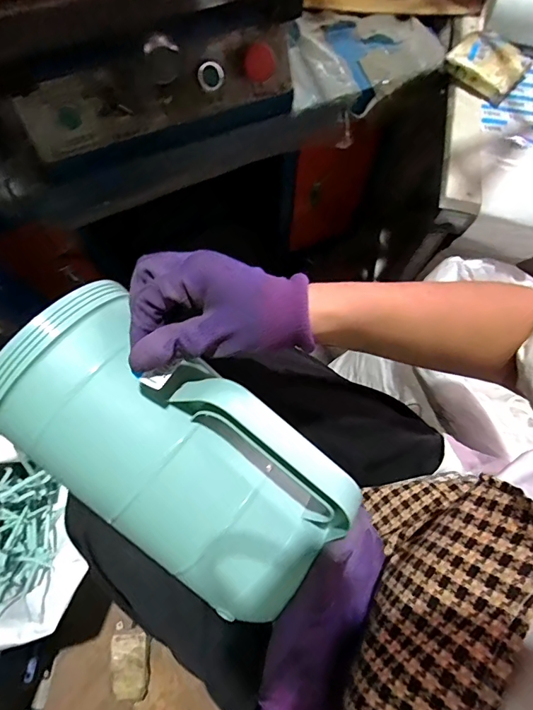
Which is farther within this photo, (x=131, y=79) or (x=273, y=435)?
(x=131, y=79)

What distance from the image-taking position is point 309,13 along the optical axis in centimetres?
65.6

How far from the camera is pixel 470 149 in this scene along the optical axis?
1.875 ft

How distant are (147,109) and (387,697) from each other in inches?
24.49

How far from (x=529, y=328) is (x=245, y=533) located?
0.273 metres

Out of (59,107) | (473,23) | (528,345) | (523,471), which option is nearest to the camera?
(523,471)

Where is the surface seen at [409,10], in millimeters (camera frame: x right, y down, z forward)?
(226, -541, 665)

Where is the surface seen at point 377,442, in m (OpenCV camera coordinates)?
(0.116, 0.092, 0.439)

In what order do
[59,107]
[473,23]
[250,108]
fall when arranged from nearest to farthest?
[59,107] < [250,108] < [473,23]

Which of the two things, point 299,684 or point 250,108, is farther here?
point 250,108

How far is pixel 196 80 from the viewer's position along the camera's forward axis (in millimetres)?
531

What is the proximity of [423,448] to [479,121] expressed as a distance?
1.547 feet

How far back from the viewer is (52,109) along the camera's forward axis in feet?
1.616

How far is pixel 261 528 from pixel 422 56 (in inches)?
28.16

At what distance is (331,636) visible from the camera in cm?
30.5

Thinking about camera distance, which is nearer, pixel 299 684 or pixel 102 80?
pixel 299 684

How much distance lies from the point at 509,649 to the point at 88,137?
61.9cm

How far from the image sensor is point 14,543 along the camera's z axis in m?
0.634

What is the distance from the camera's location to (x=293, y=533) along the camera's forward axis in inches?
12.43

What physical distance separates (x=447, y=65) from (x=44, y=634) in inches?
38.67

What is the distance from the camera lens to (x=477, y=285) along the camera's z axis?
0.343 metres

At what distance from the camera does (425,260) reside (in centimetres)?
70.1

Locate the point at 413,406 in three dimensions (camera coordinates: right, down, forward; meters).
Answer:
(0.213, 0.075, 0.608)
